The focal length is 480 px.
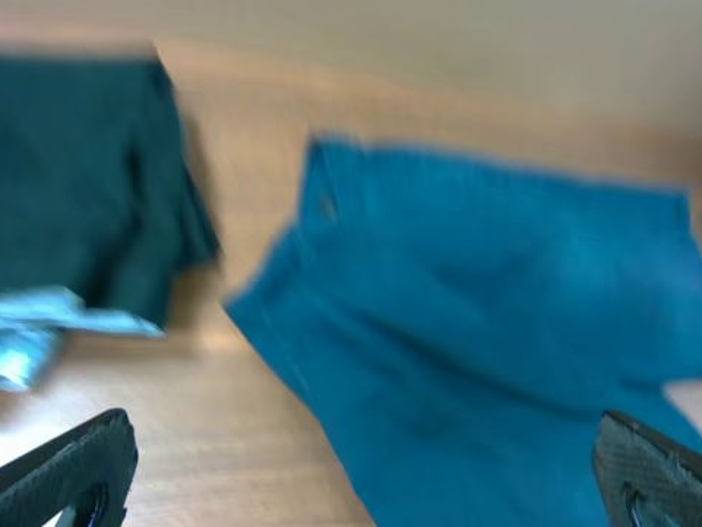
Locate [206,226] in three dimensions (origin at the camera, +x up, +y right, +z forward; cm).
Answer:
(3.0, -11.5, 38.5)

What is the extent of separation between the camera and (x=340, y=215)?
1.474ft

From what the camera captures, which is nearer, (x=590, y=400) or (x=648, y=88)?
(x=590, y=400)

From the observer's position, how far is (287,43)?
1.852 feet

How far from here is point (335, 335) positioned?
1.207ft

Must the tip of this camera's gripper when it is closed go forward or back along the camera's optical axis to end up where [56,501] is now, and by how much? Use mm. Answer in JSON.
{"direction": "back", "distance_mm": 22}

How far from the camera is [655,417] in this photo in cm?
39.5

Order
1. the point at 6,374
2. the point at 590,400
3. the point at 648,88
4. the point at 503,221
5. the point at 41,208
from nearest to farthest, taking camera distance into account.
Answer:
the point at 6,374 → the point at 41,208 → the point at 590,400 → the point at 503,221 → the point at 648,88

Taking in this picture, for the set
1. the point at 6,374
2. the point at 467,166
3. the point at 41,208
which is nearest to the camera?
the point at 6,374

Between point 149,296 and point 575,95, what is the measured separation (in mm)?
617

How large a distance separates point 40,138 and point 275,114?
0.232 meters

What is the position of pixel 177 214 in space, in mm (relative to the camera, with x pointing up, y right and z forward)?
(36, -128, 356)

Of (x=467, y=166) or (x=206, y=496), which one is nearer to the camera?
(x=206, y=496)

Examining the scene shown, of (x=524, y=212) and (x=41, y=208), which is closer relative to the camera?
(x=41, y=208)

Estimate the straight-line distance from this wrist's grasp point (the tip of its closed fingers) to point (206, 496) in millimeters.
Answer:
245

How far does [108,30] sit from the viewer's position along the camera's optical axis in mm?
539

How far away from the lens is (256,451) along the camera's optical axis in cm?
31.6

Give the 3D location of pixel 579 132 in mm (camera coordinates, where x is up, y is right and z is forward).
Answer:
(183, 321, 650)

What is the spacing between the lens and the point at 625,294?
0.474 metres

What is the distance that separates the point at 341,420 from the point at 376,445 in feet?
0.097

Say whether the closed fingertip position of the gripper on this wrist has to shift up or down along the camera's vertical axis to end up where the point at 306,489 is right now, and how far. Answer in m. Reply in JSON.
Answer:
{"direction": "down", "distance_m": 0.113}

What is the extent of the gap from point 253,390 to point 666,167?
25.28 inches

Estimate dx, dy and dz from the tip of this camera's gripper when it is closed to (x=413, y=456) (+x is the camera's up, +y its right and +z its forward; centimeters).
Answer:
(-9.9, 4.1, 23.0)

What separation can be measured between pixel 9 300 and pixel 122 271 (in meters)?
0.061

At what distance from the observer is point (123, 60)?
16.24 inches

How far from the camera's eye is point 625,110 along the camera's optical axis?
2.226 feet

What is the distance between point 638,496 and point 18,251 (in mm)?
331
